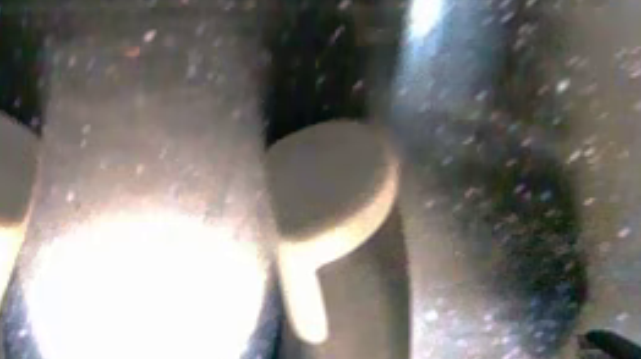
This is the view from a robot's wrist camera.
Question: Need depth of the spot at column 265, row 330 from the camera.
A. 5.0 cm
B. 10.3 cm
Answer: B

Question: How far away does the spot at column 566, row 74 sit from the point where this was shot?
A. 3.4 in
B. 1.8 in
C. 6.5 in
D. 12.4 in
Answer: A

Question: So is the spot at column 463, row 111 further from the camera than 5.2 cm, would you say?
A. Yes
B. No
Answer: A

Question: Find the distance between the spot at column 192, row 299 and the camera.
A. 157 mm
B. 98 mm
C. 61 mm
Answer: B

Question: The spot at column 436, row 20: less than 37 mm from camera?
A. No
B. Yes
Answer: A

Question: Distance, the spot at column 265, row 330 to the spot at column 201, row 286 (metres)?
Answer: 0.012 m.

